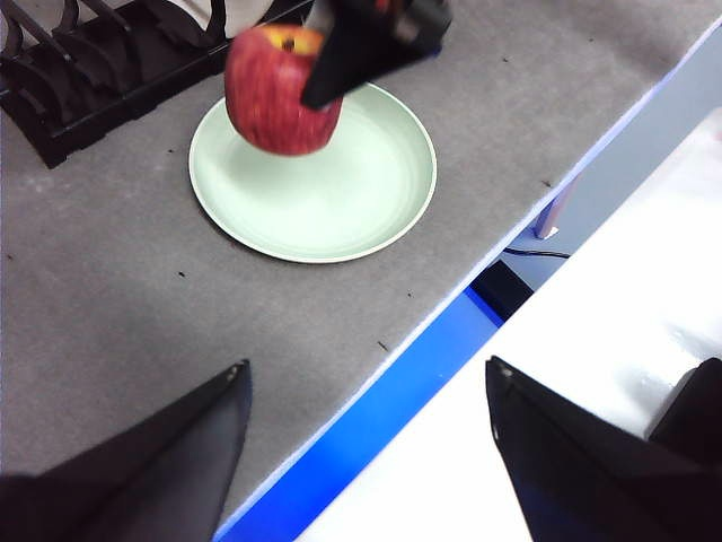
Which way is the green plate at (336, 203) from the fingertips, left or right, and how far? Write numbers in words.

left: three centimetres

Which way is the apple from the fingertips, left or right, and how far? Write numbers in words.

left: six centimetres

Suppose you drive the end effector forward by 50 centimetres. Would you still come up short of the green plate? Answer yes or no.

no

In gripper-forward terms, how far away is the apple from the tips? Write numbers in words.

twenty-three centimetres

